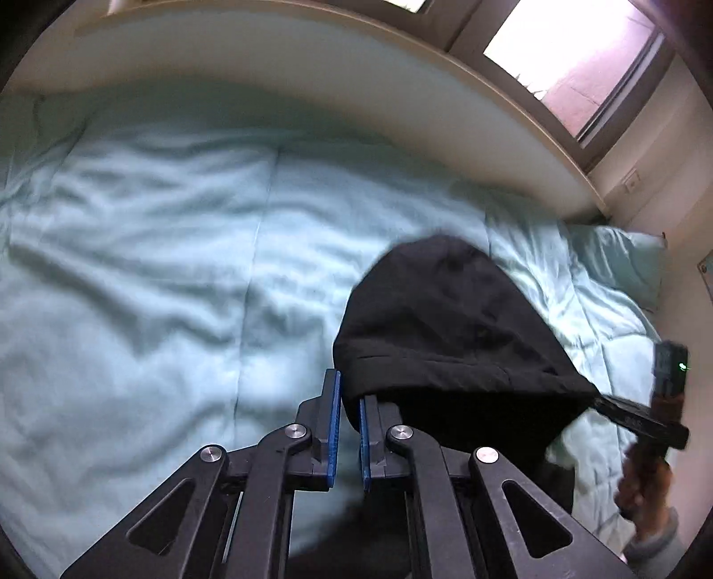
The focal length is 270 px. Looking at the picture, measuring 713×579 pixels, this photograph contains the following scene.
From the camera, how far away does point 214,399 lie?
18.3cm

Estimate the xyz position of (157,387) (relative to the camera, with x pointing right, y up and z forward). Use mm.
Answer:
(-147, -64, 166)

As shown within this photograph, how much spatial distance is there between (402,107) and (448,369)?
454mm

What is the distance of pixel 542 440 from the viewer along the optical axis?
180mm

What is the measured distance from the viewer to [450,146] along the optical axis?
447 millimetres

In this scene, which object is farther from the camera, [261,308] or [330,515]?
[261,308]

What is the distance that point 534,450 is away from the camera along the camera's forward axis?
183 millimetres

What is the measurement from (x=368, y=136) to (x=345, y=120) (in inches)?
2.01

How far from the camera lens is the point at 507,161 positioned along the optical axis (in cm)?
46.4

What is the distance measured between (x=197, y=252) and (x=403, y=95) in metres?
0.412

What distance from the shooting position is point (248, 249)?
10.03 inches

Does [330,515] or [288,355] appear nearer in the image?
[330,515]

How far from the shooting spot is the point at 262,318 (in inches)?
9.11

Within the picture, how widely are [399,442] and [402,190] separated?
39.3 cm

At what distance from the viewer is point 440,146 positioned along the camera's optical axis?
0.451 meters

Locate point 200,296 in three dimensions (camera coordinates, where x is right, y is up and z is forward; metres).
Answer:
(-0.129, 0.007, 0.213)

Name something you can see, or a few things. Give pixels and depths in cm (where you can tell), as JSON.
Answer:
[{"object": "window sill", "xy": [375, 27]}, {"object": "blanket", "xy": [156, 250], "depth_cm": 20.9}, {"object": "hoodie", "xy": [450, 330]}]

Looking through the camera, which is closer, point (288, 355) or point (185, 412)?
point (185, 412)
